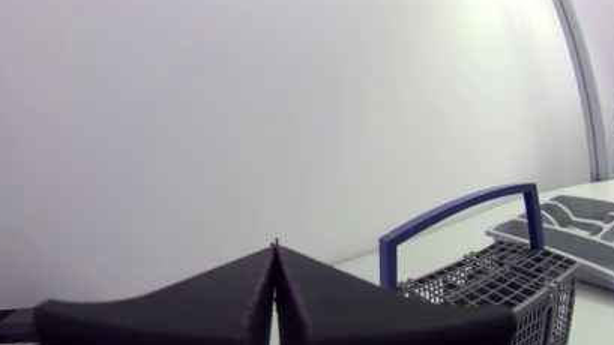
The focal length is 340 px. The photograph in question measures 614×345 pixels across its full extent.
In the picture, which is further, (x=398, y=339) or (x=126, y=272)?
(x=126, y=272)

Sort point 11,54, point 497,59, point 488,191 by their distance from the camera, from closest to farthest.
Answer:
1. point 488,191
2. point 11,54
3. point 497,59

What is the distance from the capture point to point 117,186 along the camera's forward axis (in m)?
0.72

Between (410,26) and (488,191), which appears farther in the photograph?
(410,26)

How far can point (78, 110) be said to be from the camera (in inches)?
27.18

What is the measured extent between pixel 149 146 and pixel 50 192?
0.983ft

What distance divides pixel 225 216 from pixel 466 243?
0.58 m

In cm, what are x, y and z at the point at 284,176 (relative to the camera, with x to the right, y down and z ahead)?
(-5.4, 0.9, 81.7)

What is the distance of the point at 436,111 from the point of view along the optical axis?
3.000 ft

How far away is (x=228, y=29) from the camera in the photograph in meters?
0.77

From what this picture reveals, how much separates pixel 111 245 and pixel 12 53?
0.61 meters

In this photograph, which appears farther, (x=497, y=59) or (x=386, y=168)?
(x=497, y=59)

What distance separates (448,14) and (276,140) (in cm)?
68.0

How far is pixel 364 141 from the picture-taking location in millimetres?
862

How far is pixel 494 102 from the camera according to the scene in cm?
97.2

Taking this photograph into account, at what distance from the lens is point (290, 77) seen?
0.81m

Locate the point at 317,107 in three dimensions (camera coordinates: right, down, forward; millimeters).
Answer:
(27, -161, 831)

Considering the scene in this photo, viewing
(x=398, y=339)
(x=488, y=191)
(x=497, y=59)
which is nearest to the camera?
(x=398, y=339)

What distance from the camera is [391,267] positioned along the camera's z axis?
29.1 centimetres

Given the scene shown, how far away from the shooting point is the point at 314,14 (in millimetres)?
824

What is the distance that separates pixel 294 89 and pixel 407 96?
12.40 inches

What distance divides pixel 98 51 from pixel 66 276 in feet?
1.93

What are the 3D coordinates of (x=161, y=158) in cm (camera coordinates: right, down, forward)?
(-34.0, -3.3, 74.6)
